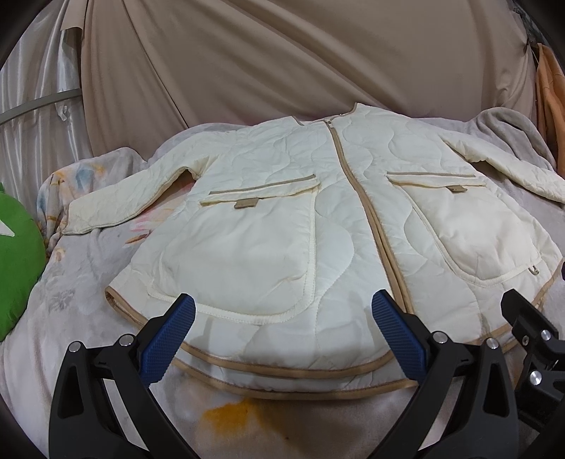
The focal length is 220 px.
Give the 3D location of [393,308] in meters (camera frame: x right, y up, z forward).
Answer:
(0.053, -0.037, 0.089)

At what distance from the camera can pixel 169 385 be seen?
0.386ft

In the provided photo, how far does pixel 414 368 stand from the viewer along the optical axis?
0.198 ft

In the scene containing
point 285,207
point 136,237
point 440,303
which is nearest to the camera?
point 440,303

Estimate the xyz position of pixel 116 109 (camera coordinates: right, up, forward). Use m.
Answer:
(-0.557, 0.412, 0.490)

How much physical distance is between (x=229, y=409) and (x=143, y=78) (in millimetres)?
778

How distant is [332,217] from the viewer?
22.6 cm

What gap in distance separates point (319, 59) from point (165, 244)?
535 millimetres

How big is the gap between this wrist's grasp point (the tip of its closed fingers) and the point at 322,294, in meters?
0.04

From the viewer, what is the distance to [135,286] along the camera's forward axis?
18.5 centimetres

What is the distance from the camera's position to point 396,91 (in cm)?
44.8

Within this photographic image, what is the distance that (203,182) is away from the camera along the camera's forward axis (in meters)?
0.36

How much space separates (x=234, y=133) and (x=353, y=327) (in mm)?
523

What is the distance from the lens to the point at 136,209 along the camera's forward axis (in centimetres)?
36.8

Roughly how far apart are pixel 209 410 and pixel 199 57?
690 mm

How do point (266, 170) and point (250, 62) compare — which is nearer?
point (266, 170)

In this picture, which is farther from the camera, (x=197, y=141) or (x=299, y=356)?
(x=197, y=141)

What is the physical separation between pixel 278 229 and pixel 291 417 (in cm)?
16.4

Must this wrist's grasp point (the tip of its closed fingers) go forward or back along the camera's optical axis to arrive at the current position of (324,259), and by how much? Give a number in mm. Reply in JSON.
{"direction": "forward", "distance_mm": 51}

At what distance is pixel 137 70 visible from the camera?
0.42m

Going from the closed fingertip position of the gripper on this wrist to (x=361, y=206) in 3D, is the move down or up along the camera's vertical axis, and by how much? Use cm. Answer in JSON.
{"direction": "up", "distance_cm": 6.2}

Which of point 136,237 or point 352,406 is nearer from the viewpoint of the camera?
point 352,406

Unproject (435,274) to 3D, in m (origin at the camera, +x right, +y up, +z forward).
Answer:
(0.125, -0.035, 0.143)

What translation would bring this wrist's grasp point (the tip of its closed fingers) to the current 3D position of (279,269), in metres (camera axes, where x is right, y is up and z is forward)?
(-0.001, 0.004, 0.045)

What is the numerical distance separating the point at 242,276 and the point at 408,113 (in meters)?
0.63

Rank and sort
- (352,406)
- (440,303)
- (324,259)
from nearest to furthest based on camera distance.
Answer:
(352,406), (440,303), (324,259)

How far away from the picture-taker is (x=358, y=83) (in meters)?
0.45
